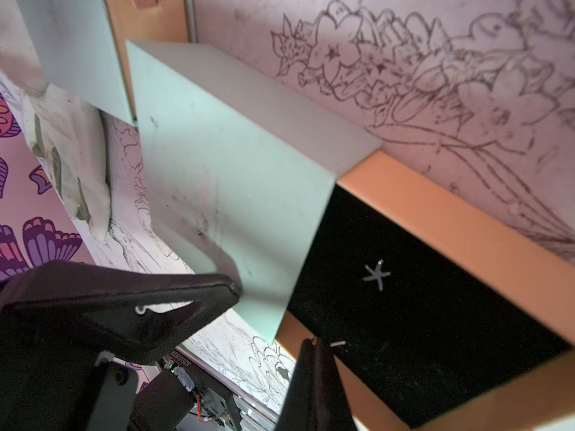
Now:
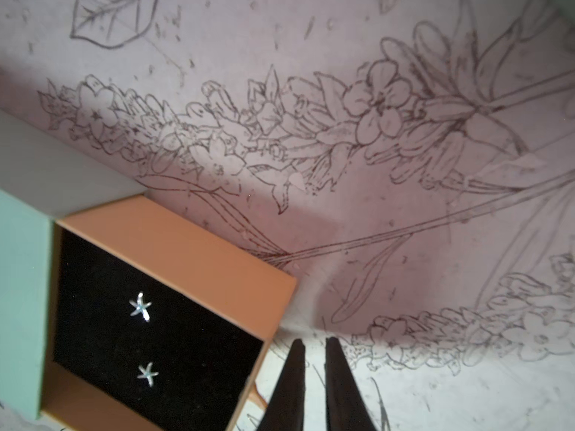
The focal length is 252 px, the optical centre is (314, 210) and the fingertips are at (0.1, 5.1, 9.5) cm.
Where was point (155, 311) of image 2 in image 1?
[393, 284]
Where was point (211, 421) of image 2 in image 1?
[428, 401]
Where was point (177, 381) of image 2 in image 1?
[398, 352]
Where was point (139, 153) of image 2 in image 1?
[379, 97]
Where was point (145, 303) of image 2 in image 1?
[383, 272]
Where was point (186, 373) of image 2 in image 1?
[413, 350]
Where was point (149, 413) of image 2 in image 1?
[353, 365]
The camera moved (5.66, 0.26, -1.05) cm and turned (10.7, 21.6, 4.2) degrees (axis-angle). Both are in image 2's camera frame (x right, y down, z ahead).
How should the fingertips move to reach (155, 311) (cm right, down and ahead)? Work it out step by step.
Same point in image 1: (393, 284)
Lens distortion: small
Without the rotation = (393, 284) rotated by (-10.7, -21.6, -4.2) degrees = (304, 331)
Shift in x = 304 - 155 = 149 px
Pixels from centre = 304 - 314 = -10 px
Depth = (focal length * move right - pixels from centre * move ahead) / shift = (252 * 5.66 - (-10) * (-1.05)) / 149 = (1426.32 - 10.5) / 149 = 1415.82 / 149 = 9.5 cm
Right of the camera ≈ -6.0 cm
Down from the camera ≈ 3.6 cm
Offset = (right, down, depth) - fingertips = (-6.0, 3.6, 9.5) - (0.1, 5.1, 9.5) = (-6.1, -1.5, 0.0) cm
Would closing now pinch that exact spot? no
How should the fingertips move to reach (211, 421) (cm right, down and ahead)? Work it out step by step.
Same point in image 1: (428, 401)
Lens distortion: small
Without the rotation = (428, 401) rotated by (-10.7, -21.6, -4.2) degrees = (351, 453)
Shift in x = 351 - 211 = 140 px
Pixels from centre = 351 - 314 = 37 px
Depth = (focal length * move right - pixels from centre * move ahead) / shift = (252 * 5.66 - 37 * (-1.05)) / 140 = (1426.32 - (-38.85)) / 140 = 1465.17 / 140 = 10.5 cm
Right of the camera ≈ -4.3 cm
Down from the camera ≈ 8.2 cm
Offset = (right, down, depth) - fingertips = (-4.3, 8.2, 10.5) - (0.1, 5.1, 9.5) = (-4.4, 3.1, 1.0) cm
Would closing now pinch that exact spot? no
